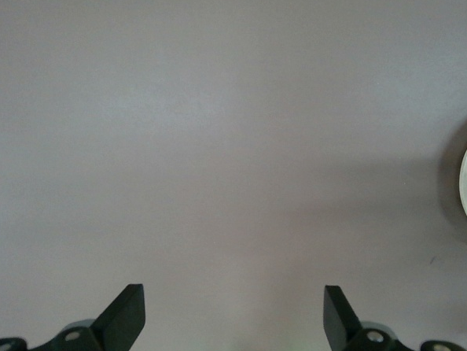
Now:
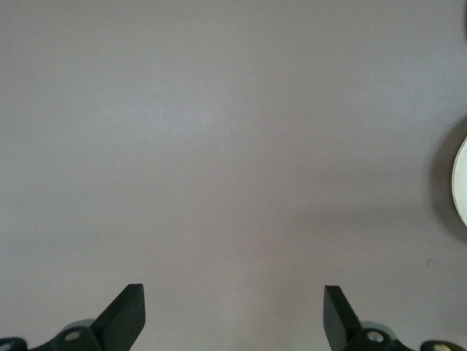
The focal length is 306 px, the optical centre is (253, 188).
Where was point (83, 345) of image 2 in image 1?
on the gripper
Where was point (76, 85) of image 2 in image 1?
[77, 74]
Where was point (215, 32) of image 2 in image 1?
[220, 22]
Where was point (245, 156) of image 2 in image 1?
[250, 150]
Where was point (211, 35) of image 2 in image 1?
[216, 25]
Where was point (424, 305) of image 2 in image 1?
[426, 304]
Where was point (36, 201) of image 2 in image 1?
[35, 193]
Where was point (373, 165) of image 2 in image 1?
[379, 162]
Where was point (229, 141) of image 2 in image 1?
[233, 134]
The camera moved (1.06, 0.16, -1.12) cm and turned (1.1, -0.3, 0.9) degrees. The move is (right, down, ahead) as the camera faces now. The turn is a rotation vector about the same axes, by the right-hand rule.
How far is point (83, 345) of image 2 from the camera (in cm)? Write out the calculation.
Match in image 1: it moves with the camera, so can't triangulate
Depth ≈ 10.2 cm
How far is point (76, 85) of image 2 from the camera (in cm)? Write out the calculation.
Match in image 1: (77, 74)
Lens distortion: small
With the camera's turn undone = (77, 74) rotated by (-1.1, 0.3, -0.9) degrees = (79, 84)
Disparity in x = 79 − 76 = 3 px, too small to triangulate
Depth ≈ 61.3 cm
